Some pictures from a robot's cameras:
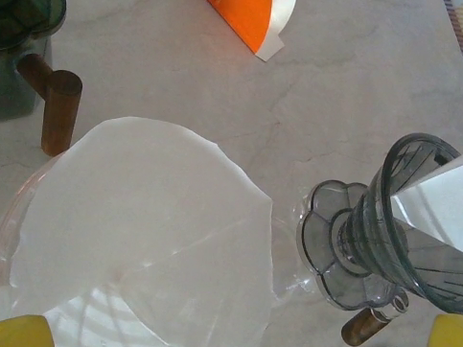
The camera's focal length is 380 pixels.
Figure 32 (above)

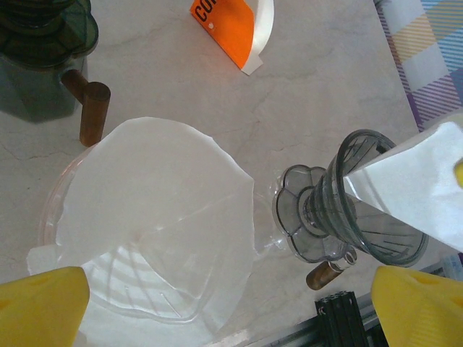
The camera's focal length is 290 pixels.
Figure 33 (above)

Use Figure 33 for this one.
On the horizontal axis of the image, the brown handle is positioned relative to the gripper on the right.
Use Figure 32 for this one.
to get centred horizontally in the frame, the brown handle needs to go left.
